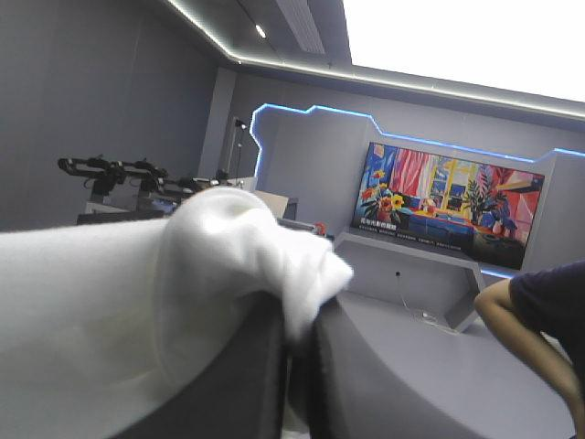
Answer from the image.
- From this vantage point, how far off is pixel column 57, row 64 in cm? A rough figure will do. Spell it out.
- two hundred sixty-seven centimetres
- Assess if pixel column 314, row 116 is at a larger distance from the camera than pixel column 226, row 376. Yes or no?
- yes
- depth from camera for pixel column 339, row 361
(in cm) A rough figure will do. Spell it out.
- eight centimetres
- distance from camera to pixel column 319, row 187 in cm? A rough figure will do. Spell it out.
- three hundred ninety-three centimetres
